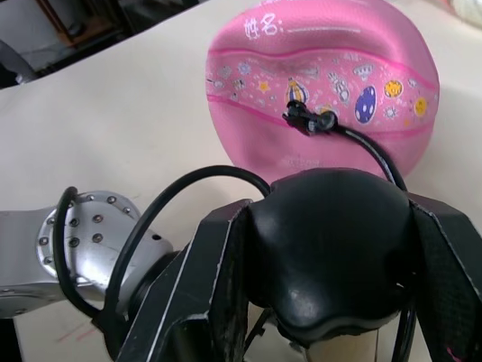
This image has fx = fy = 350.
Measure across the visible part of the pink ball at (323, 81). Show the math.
Actual size ≈ 17.0 cm
Edges: (206, 87), (437, 76)
Size in the image = √((437 − 206)² + (87 − 76)²) = 231 px
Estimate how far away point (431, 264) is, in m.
0.07
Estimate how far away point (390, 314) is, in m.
0.07
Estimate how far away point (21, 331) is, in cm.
27.4
